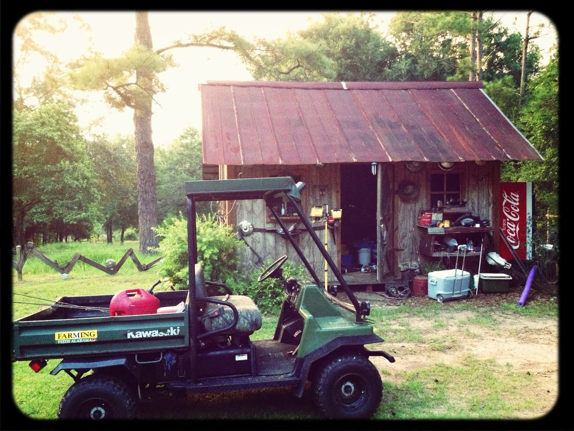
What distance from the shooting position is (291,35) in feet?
65.9

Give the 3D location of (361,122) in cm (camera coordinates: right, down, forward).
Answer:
(180, -224, 1050)

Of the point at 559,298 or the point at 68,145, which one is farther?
the point at 68,145

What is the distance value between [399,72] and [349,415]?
22828mm

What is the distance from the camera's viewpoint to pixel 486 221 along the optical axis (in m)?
9.98

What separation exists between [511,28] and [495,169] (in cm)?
1468

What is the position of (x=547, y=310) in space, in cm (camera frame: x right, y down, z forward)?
(494, 180, 824)

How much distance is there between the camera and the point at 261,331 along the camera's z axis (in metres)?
6.91

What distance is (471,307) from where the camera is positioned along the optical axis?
28.1 feet

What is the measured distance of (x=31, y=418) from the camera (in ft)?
14.1

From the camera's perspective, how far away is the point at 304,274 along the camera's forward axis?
9.30m

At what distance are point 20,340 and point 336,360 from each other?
2786mm

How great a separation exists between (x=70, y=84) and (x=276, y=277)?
11.3 meters

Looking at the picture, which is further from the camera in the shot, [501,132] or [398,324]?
[501,132]

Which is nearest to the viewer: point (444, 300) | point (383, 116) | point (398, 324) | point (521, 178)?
point (398, 324)

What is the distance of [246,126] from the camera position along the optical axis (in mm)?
9883

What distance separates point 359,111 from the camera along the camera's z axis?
35.7ft

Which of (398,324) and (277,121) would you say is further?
(277,121)

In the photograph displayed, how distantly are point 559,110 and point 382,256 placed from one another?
500cm

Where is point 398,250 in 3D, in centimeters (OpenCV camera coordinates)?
(263, 82, 1023)

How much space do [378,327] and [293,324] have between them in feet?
9.31

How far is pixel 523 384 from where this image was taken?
196 inches

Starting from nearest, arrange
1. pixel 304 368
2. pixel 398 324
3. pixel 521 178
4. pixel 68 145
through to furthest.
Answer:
pixel 304 368
pixel 398 324
pixel 521 178
pixel 68 145
